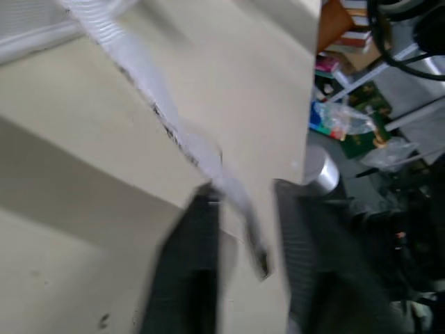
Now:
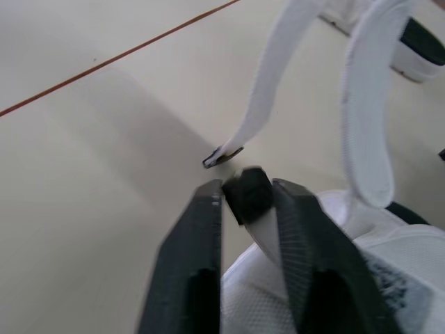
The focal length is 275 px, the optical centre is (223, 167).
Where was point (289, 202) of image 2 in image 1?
on the gripper
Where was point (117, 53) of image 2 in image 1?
out of view
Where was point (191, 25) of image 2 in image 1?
out of view
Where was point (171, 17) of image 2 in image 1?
out of view
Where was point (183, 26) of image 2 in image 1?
out of view
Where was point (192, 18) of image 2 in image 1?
out of view
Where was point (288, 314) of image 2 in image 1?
on the gripper
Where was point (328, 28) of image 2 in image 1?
out of view
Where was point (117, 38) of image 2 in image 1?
out of view
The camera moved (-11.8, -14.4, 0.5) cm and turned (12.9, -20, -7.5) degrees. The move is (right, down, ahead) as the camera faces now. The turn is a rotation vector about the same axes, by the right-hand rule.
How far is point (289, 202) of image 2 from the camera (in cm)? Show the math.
In image 1: it moves with the camera, so can't triangulate
Depth by eye ≈ 8.2 cm
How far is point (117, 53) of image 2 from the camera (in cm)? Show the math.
In image 1: out of view, so can't triangulate
Depth by eye ≈ 14.7 cm
